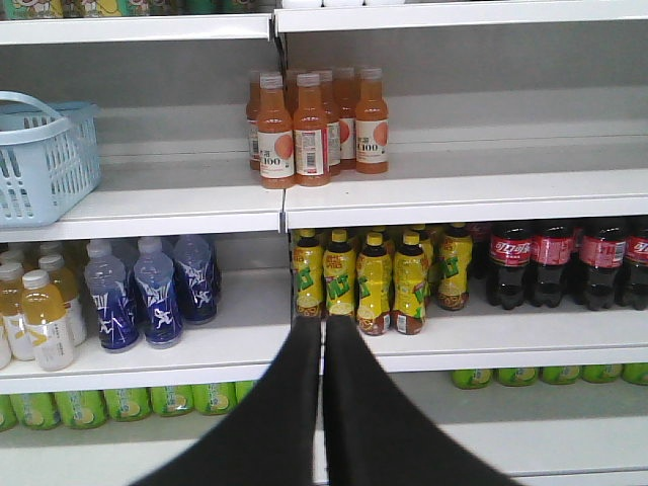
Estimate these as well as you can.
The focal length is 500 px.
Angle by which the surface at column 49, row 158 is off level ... 83 degrees
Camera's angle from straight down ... 64 degrees
